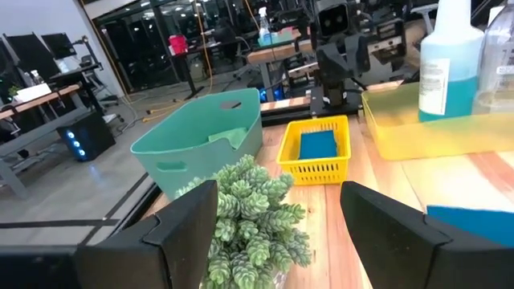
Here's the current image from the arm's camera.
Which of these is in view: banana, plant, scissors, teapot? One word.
Plant
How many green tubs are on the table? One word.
One
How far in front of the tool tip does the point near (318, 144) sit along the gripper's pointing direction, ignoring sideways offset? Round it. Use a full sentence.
Only counting the approach direction, the point near (318, 144) is forward of the fingertip plane by 36 cm.
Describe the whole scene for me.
A gripper's dark fingers are around or just behind a green succulent-like plant over a light wooden table. On the table are a green tub, a yellow basket with something blue in it, and a yellow tray with bottles at the right. Behind it is a lab or office space with desks, monitors and a grey floor.
